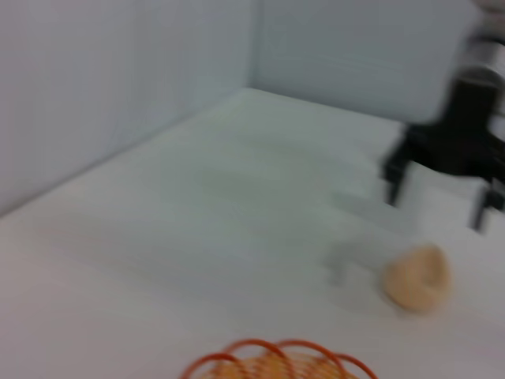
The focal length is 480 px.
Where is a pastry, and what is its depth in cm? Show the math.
Location: (417, 277)
Opposite edges: (404, 255), (434, 308)
Span in pixels = √((434 - 404)² + (308 - 255)²) = 61 px
Actual span ≈ 5.3 cm
Depth = focal length · actual span / span in pixels = 480 · 5.3 / 61 = 41.7 cm
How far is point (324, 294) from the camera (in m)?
0.431
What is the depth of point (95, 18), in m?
0.527
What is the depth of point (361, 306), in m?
0.423
